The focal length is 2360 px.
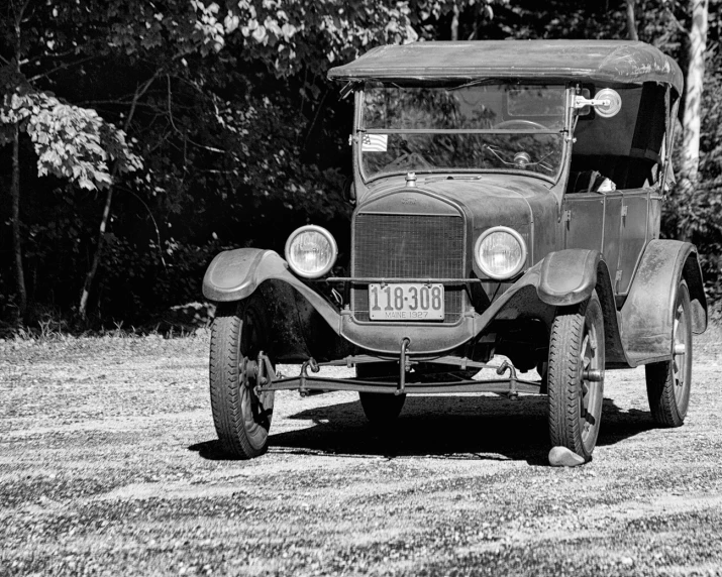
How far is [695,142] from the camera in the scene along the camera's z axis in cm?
3283

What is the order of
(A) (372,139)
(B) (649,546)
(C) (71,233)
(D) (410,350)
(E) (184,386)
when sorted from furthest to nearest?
(C) (71,233)
(E) (184,386)
(A) (372,139)
(D) (410,350)
(B) (649,546)

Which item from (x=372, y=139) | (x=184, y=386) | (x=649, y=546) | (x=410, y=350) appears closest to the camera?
(x=649, y=546)

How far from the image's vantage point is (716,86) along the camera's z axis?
35.6 metres

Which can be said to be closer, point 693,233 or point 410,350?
point 410,350

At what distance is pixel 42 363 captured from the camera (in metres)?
23.0

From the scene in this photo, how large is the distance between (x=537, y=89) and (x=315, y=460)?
9.53 ft

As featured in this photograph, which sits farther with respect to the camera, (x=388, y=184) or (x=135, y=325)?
(x=135, y=325)

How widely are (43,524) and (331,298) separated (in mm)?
4110

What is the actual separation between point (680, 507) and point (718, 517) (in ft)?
1.36

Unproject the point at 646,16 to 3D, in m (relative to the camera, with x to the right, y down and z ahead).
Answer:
(4.50, -4.28, 37.16)

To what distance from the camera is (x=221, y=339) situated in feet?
41.3

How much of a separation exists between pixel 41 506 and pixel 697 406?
8.18 meters

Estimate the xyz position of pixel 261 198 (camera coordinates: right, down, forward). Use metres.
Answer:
(-1.38, -1.25, 32.60)

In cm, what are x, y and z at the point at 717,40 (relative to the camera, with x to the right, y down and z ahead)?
(569, -396, 3772)

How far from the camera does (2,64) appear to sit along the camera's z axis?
2625 centimetres

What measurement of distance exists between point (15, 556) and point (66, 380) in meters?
11.8

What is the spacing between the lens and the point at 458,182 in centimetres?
1378

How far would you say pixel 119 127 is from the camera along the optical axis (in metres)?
29.7

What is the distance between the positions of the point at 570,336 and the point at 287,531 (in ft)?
9.61

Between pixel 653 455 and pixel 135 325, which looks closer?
pixel 653 455

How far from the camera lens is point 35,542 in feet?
30.3

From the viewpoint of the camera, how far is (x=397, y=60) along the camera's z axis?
49.1 ft
